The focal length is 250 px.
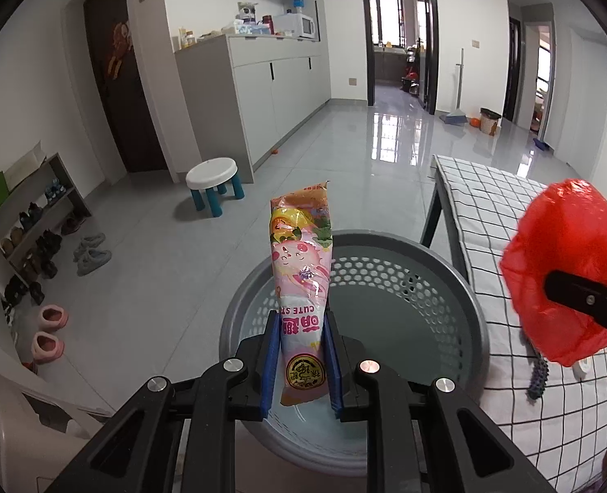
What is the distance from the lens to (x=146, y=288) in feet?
2.85

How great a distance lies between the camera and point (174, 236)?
1.09m

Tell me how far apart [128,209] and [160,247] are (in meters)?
0.64

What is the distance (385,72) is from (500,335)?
15.636 ft

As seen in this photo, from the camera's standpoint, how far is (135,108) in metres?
1.39

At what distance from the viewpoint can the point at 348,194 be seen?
122.7 centimetres

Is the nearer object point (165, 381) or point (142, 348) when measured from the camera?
point (165, 381)

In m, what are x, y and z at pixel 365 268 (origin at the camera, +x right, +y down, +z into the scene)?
(0.083, 0.029, 0.328)

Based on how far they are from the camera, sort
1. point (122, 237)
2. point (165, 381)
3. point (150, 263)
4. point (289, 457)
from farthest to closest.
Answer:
point (122, 237)
point (150, 263)
point (289, 457)
point (165, 381)

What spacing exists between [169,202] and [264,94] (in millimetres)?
854

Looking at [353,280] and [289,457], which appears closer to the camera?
[289,457]

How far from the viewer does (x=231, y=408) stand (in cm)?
6.2

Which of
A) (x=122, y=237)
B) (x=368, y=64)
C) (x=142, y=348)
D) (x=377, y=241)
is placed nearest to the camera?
(x=377, y=241)

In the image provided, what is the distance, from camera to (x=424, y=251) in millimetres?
267

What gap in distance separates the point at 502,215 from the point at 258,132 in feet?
4.28

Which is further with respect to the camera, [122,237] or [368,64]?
[368,64]

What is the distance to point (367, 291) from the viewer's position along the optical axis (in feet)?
1.14

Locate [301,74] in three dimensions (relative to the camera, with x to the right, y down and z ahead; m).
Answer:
(-0.017, -1.411, 1.696)

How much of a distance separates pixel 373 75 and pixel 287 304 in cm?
317.8

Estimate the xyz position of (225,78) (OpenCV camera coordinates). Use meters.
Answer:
(-0.364, -0.802, 0.954)

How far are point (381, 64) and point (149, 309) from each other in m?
4.75

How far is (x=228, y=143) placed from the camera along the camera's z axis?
48.07 inches

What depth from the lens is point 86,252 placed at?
953 millimetres
